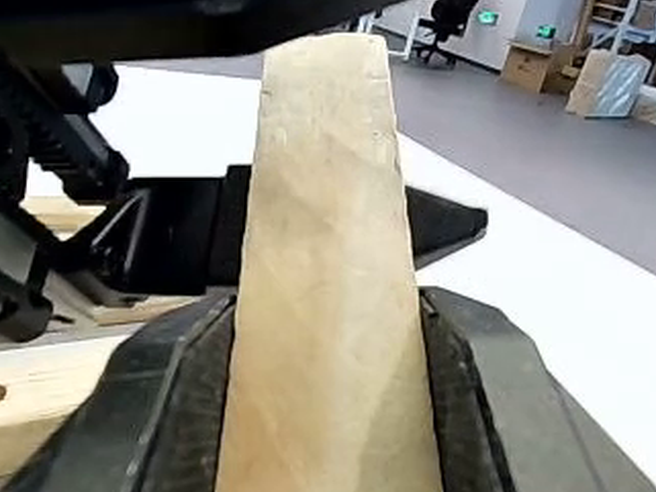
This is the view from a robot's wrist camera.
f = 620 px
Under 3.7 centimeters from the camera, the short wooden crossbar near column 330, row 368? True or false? false
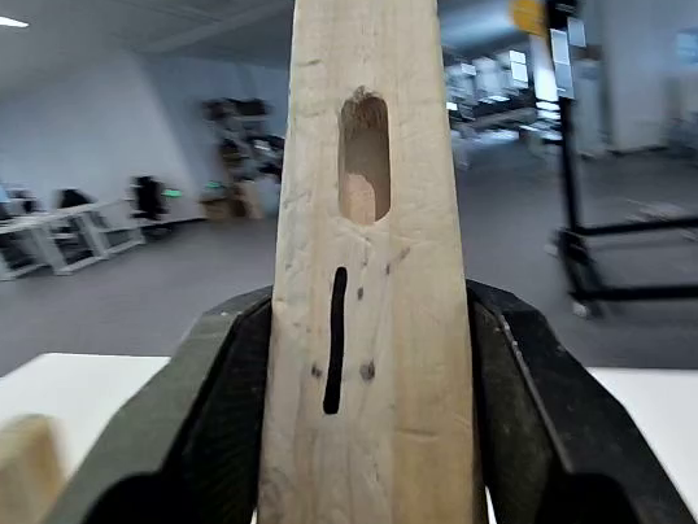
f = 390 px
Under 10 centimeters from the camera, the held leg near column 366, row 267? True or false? true
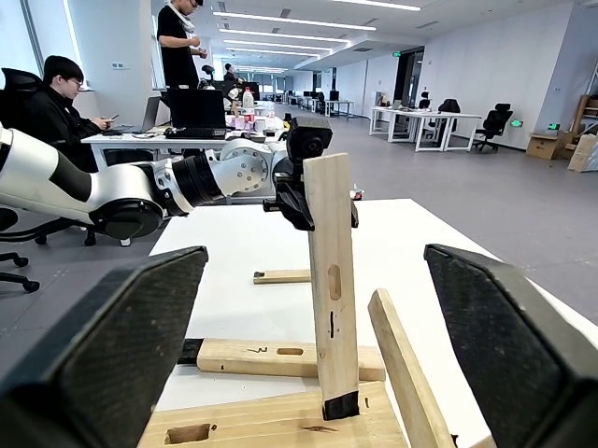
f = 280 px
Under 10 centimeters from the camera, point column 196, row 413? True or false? false
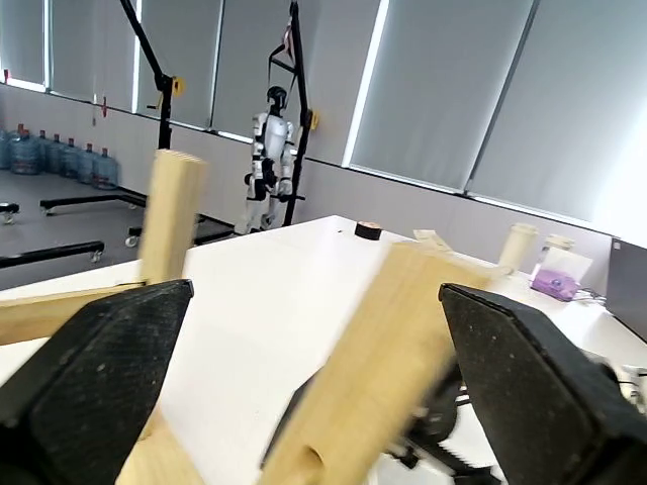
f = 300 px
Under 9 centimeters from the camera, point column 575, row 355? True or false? true
